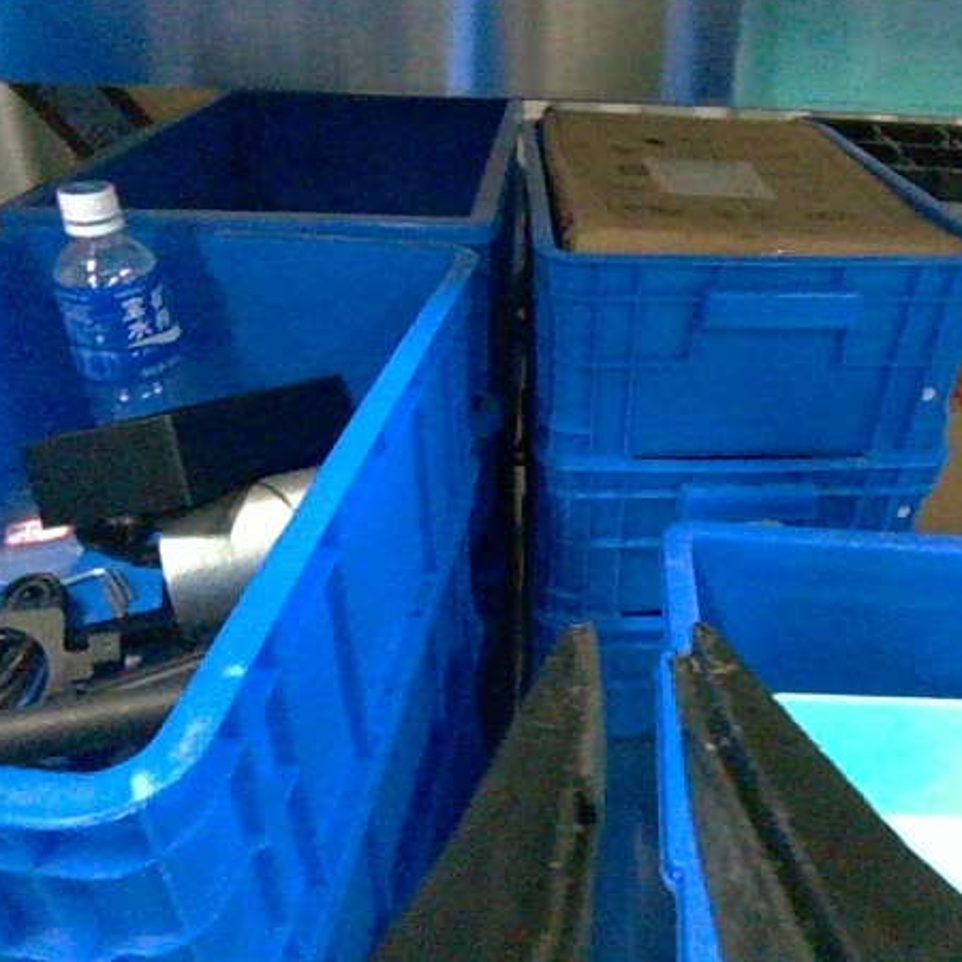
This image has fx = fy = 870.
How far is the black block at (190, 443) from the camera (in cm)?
45.3
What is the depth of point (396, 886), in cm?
49.6
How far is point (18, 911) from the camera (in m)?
0.25
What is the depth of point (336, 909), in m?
0.37
